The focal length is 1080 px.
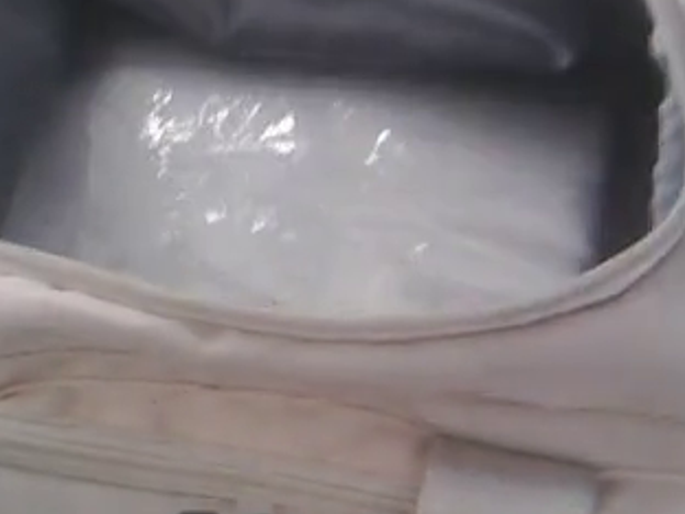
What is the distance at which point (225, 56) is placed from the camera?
47.7 cm

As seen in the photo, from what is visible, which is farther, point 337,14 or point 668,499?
point 337,14

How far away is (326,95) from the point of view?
1.512ft

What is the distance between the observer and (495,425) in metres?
0.254

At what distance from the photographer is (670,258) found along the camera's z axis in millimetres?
249

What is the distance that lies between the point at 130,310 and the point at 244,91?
228 millimetres

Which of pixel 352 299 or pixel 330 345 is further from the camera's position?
pixel 352 299

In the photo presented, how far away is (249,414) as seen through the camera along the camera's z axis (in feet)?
0.893

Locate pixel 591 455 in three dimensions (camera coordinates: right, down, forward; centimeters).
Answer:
(5.8, 4.6, 25.8)

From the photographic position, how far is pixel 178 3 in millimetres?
466

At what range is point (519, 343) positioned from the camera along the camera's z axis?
0.780ft

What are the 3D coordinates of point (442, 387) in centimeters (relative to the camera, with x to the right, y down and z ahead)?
(2.2, 2.9, 24.4)

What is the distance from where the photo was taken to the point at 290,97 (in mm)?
463

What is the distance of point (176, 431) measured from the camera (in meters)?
0.278

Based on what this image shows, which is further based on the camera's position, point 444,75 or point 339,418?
point 444,75

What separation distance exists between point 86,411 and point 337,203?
0.573 ft

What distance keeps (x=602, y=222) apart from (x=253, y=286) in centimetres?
12.9

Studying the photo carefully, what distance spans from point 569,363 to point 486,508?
0.134 ft

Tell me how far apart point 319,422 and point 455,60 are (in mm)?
205

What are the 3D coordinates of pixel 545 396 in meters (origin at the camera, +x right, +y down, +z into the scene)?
(0.045, 0.031, 0.247)
